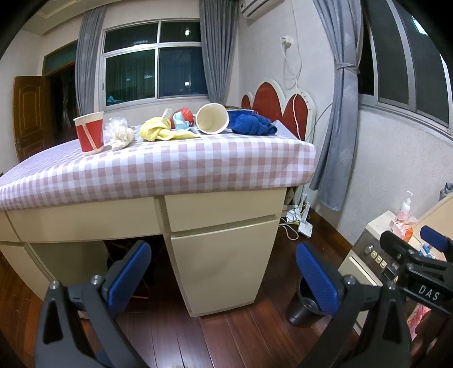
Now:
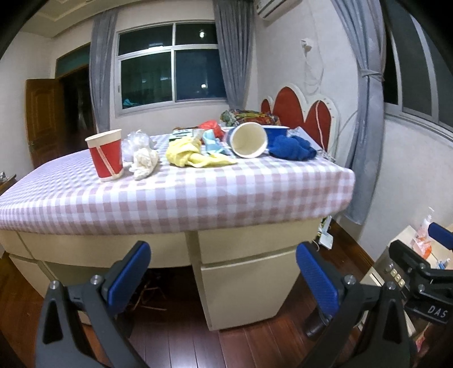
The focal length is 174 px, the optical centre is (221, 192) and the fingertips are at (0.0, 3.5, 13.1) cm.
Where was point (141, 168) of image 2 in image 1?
[118, 141]
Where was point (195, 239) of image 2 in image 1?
[163, 206]
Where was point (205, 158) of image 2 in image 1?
[171, 132]
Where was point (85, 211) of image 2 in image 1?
[69, 179]
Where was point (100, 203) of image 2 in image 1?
[82, 170]
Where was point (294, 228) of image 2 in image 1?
[257, 198]
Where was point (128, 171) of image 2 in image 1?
[108, 147]
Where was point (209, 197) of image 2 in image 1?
[172, 161]
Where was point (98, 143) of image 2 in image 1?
[83, 121]
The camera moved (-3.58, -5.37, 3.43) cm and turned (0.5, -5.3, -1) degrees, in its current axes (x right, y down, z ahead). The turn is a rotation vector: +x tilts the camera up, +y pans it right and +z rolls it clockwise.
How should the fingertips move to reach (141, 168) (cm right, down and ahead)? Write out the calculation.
In image 1: (118, 141)
Lens distortion: too large to triangulate
Estimated depth ≈ 23.9 cm
Right of the camera ≈ -12.1 cm
Down from the camera ≈ -3.6 cm
From the fingertips = (right, down, depth) − fingertips = (-12.1, -3.6, 23.9) − (0.0, 3.5, 13.1) = (-12.1, -7.1, 10.8) cm
Between the fingers? no
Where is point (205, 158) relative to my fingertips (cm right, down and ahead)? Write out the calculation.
In image 1: (171, 132)
Lens distortion: too large to triangulate
Estimated depth ≈ 27.0 cm
Right of the camera ≈ -2.6 cm
Down from the camera ≈ -5.4 cm
From the fingertips = (right, down, depth) − fingertips = (-2.6, -5.4, 27.0) − (0.0, 3.5, 13.1) = (-2.6, -8.9, 13.9) cm
Between the fingers? no
